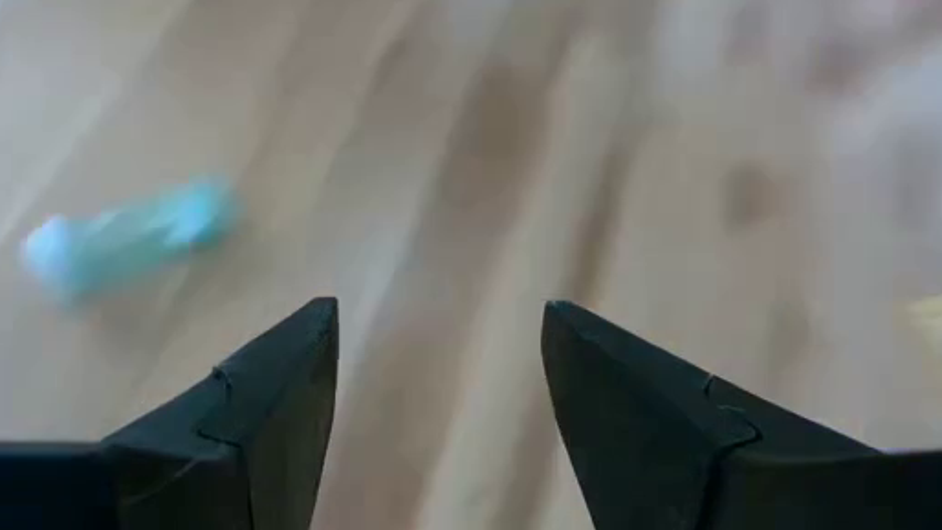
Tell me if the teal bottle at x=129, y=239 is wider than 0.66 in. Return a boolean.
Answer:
true
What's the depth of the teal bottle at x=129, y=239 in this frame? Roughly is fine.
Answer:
It's about 9 in away.
